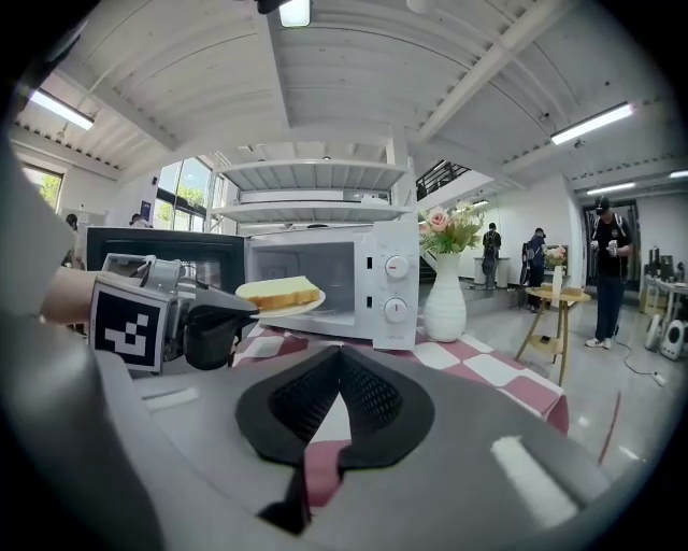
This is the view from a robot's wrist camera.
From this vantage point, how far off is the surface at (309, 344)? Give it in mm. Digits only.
324
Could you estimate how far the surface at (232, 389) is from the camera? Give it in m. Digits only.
0.050
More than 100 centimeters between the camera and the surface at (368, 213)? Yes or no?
Yes
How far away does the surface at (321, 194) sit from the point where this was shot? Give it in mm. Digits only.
1984
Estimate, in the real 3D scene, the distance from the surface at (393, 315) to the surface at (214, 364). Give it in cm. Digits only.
26.5
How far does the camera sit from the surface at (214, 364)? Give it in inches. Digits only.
5.6
